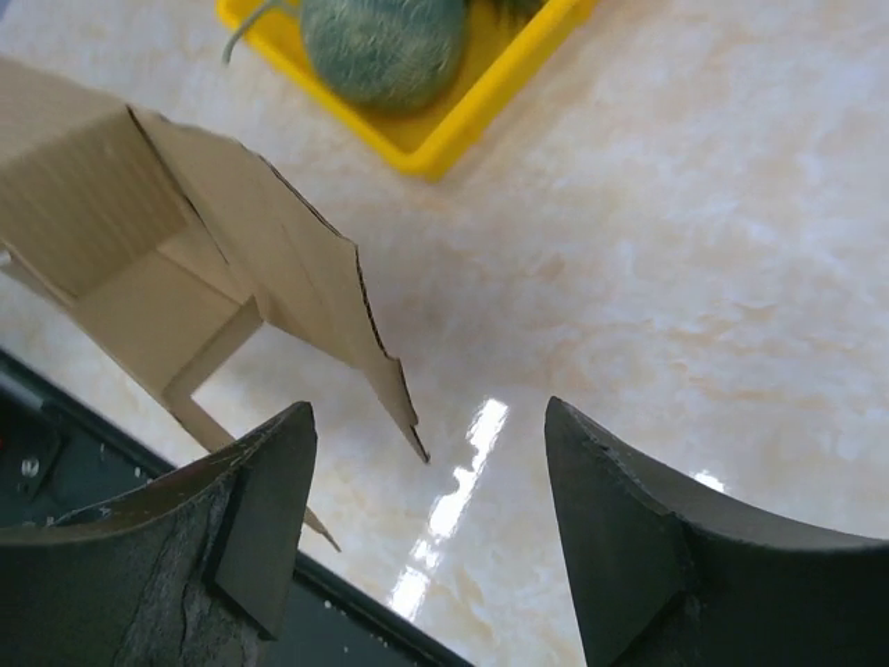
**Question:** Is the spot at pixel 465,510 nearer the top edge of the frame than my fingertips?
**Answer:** no

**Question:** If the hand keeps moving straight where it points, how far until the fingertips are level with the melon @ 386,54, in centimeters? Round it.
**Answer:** 29 cm

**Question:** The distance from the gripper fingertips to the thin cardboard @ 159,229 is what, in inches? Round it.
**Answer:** 4 in

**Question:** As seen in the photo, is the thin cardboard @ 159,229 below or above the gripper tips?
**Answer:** above

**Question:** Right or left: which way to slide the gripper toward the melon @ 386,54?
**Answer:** left

